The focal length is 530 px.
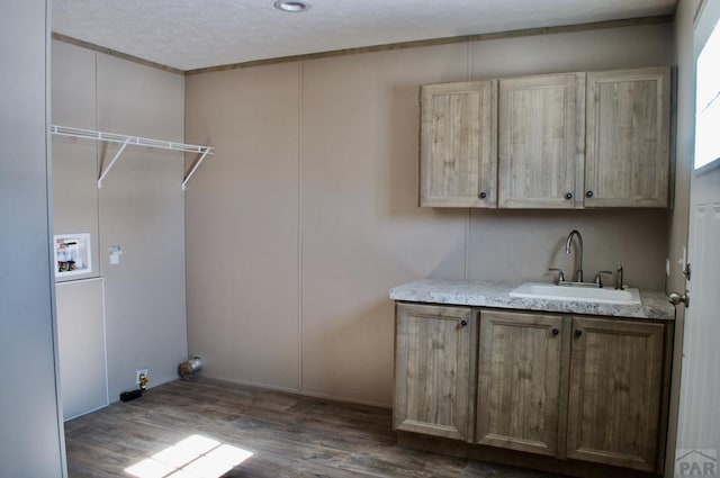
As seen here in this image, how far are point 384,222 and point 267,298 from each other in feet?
3.73

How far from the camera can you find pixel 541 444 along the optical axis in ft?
8.96

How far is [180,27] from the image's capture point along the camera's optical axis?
323cm

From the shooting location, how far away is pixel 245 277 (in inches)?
165

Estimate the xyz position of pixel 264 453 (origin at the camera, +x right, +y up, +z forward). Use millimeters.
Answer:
(-534, -1206, 3000)

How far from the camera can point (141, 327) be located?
3.99 m

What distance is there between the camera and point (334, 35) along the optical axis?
11.1 ft

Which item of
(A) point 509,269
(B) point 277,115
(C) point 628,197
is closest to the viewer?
(C) point 628,197

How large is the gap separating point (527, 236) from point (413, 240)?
0.73 meters

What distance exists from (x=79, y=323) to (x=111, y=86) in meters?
1.64

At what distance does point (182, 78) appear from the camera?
14.1ft

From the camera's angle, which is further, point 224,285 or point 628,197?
point 224,285

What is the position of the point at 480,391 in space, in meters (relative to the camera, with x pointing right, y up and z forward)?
(0.64, -0.82, 2.85)

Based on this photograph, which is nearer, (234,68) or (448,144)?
(448,144)

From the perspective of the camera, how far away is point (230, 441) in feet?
10.3

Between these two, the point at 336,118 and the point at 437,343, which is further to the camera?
the point at 336,118

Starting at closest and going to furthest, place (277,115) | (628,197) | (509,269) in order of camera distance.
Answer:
(628,197)
(509,269)
(277,115)

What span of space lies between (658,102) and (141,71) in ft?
11.2

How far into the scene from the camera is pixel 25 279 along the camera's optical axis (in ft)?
5.10

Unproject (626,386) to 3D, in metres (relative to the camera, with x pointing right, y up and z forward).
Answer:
(1.28, -0.71, 2.57)

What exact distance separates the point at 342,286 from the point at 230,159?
1369 mm

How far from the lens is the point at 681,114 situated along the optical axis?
2473 millimetres

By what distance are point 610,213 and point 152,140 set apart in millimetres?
3104
